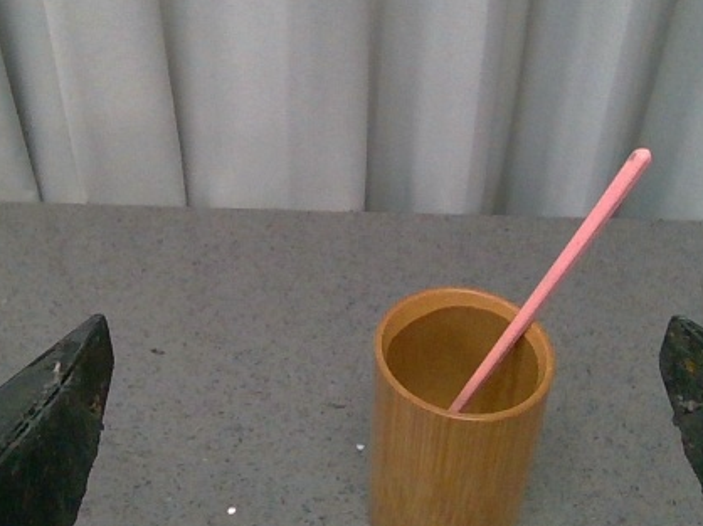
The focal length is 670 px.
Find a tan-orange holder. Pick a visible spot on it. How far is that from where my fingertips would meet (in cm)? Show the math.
Where the fingertips would meet: pixel (371, 333), depth ≈ 10.0 cm
Tan-orange holder: pixel (461, 432), depth ≈ 28.2 cm
Ahead = object depth - fingertip depth = 28.2 - 10.0 = 18.2 cm
Right of the fingertips ≈ 5.3 cm
Down from the fingertips ≈ 8.3 cm
Straight-line distance = √(ahead² + right² + down²) = √(18.2² + 5.3² + 8.3²) = 20.7 cm
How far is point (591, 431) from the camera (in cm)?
42.2
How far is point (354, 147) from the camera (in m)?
0.616
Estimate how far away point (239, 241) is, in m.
0.595
